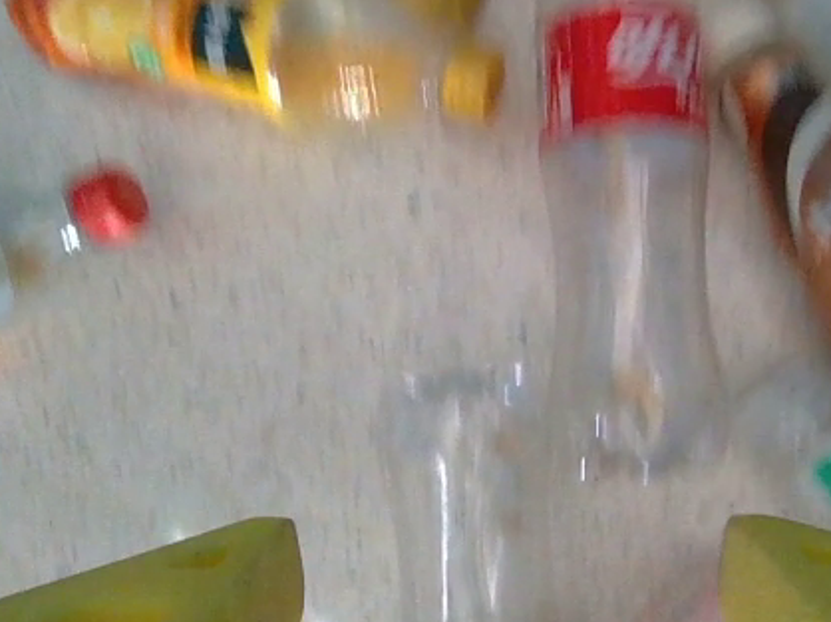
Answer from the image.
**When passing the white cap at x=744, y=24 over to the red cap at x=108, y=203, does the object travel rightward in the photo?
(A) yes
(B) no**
(B) no

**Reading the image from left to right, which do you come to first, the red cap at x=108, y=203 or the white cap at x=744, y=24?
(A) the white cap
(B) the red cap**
(B) the red cap

